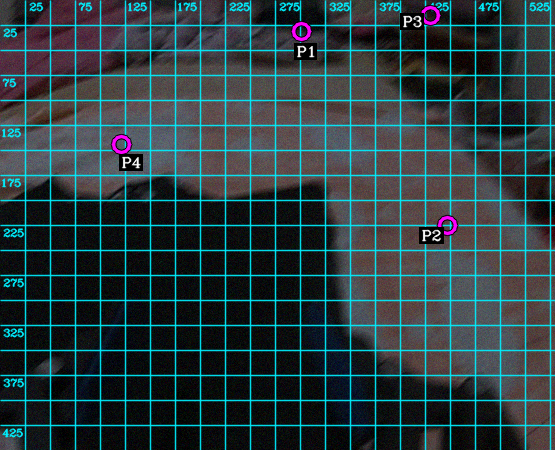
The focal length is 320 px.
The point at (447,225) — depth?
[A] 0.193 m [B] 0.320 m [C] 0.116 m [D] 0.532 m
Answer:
B
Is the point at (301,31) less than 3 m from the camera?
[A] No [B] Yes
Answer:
B
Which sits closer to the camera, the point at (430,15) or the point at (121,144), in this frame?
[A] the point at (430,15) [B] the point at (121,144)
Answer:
B
